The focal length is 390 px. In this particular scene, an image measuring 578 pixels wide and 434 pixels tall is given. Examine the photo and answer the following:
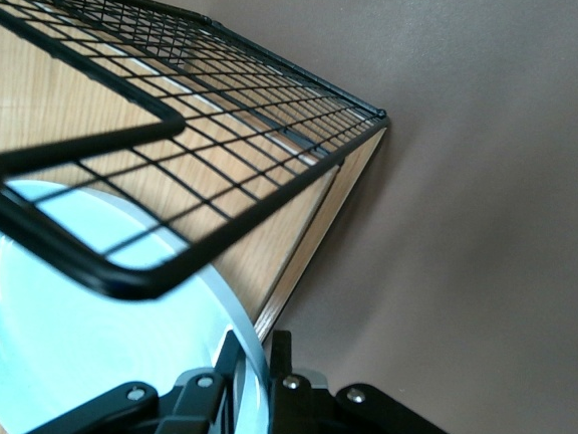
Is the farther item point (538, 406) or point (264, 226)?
point (538, 406)

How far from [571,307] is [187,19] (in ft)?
1.084

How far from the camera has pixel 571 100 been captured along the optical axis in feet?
0.749

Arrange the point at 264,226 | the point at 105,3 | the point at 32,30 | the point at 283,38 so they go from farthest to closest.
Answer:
the point at 283,38
the point at 105,3
the point at 264,226
the point at 32,30

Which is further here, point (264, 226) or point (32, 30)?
point (264, 226)

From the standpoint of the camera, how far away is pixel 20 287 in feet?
0.725

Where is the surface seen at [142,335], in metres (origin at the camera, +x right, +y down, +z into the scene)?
(-0.075, 0.060, 0.198)

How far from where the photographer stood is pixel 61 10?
149mm

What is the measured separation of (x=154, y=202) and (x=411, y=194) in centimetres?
18.8

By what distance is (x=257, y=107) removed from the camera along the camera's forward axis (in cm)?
14.6

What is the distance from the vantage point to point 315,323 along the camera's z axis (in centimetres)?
34.6

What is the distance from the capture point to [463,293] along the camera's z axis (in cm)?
28.9

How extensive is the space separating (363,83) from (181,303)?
18.9cm

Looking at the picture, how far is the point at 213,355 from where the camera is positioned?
0.586 feet

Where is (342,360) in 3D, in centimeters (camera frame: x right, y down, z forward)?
(4.8, 12.8, 34.8)

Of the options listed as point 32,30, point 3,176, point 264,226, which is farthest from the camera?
point 264,226

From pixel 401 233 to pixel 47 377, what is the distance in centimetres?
25.6

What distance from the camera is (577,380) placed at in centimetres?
27.9

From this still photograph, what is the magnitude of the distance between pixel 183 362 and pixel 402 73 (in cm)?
22.1

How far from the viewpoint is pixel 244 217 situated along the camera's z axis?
0.073 metres

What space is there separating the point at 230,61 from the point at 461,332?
258 mm

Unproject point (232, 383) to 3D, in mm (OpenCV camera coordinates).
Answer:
(-19, 55, 130)
